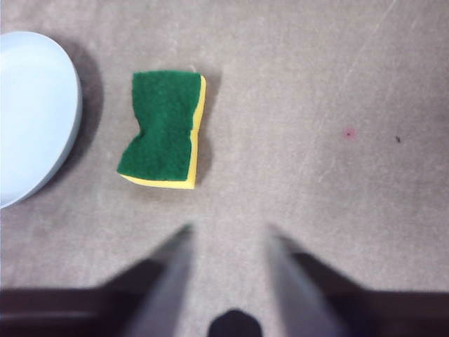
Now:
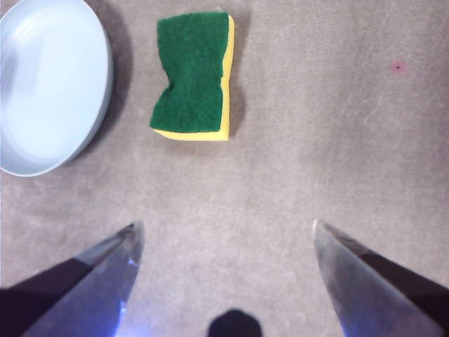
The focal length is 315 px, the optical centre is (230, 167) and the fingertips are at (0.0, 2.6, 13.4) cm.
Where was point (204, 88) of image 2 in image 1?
[174, 139]
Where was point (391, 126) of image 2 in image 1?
[343, 185]
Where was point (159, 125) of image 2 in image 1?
[126, 171]
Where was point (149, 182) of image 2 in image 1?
[110, 226]
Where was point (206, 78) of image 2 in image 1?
[177, 130]
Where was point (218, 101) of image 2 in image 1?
[187, 152]
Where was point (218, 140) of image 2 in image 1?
[184, 188]
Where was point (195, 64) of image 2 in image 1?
[167, 116]
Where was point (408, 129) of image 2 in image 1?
[357, 189]
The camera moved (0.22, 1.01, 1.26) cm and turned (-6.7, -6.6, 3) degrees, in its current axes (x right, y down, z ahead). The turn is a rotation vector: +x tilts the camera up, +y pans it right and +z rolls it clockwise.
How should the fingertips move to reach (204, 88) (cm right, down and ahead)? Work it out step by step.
In image 1: (174, 139)
Lens distortion: small
Without the rotation = (174, 139) rotated by (6.7, 6.6, -3) degrees = (208, 104)
Disparity in y = 104 − 88 = 16 px
Pixels from centre = 104 − 167 = -63 px
Depth = (focal length × move down − pixels from centre × move ahead) / disparity = (315 × 1.01 − (-63) × 1.26) / 16 = (318.15 − (-79.38)) / 16 = 397.53 / 16 = 24.8 cm
Right of the camera = (x − centre x) × depth / focal length = (204 − 230) × 24.8 / 315 = -2.0 cm
Down from the camera = (y − centre y) × depth / focal length = (88 − 167) × 24.8 / 315 = -6.2 cm
From the fingertips = (right, down, depth) − fingertips = (-2.0, -6.2, 24.8) − (0.0, 2.6, 13.4) = (-2.0, -8.8, 11.4) cm
Between the fingers? no
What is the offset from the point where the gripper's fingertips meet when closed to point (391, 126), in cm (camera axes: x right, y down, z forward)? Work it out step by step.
In image 1: (343, 185)
Lens distortion: small
Without the rotation = (343, 185) rotated by (6.7, 6.6, -3) degrees = (386, 141)
Disparity in y = 141 − 126 = 15 px
Pixels from centre = 141 − 167 = -26 px
Depth = (focal length × move down − pixels from centre × move ahead) / disparity = (315 × 1.01 − (-26) × 1.26) / 15 = (318.15 − (-32.76)) / 15 = 350.91 / 15 = 23.4 cm
Right of the camera = (x − centre x) × depth / focal length = (391 − 230) × 23.4 / 315 = 12.0 cm
Down from the camera = (y − centre y) × depth / focal length = (126 − 167) × 23.4 / 315 = -3.0 cm
From the fingertips = (right, down, depth) − fingertips = (12.0, -3.0, 23.4) − (0.0, 2.6, 13.4) = (12.0, -5.6, 10.0) cm
Between the fingers? no
